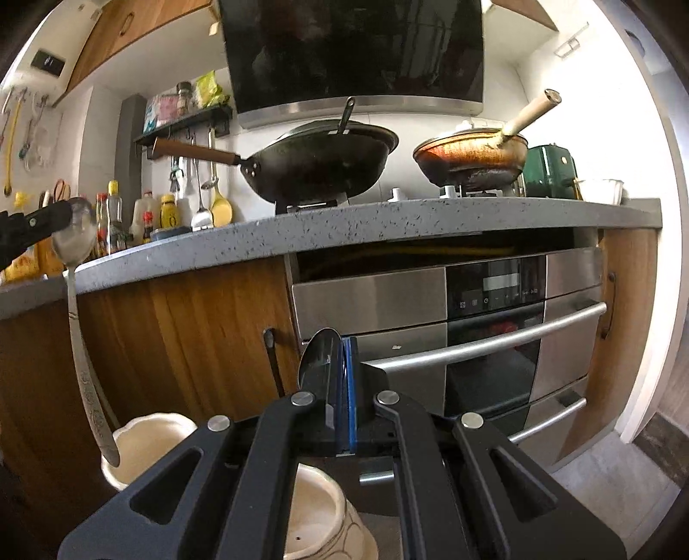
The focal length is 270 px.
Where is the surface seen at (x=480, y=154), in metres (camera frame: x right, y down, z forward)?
(0.304, -0.279, 0.472)

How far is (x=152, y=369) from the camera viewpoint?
1.138ft

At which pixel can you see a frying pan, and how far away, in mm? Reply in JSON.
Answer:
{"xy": [470, 160], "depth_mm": 492}

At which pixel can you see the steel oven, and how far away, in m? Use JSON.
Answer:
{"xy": [495, 328], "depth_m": 0.348}

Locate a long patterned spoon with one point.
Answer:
(79,346)

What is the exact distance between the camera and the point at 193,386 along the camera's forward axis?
35.3 cm

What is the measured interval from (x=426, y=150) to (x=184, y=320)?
1.997 feet

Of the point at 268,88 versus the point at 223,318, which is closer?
the point at 223,318

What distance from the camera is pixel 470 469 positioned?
0.049 meters

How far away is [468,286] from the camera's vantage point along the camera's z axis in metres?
0.337

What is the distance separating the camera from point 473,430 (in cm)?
6.1

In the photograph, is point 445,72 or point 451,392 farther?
point 445,72

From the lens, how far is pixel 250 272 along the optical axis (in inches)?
12.81

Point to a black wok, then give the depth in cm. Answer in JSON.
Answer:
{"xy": [319, 168], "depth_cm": 47.8}

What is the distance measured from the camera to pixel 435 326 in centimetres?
34.4

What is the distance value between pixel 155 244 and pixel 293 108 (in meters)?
0.710

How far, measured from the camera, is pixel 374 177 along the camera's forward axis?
568 mm

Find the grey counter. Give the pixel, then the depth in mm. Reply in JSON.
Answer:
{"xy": [388, 224], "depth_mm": 291}

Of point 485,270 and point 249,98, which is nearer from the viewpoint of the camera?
point 485,270

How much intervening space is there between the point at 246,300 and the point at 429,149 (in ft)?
1.696

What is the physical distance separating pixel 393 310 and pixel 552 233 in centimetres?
39.2

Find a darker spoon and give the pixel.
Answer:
(317,358)

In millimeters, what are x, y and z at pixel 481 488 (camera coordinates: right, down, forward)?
(33, 48, 41)
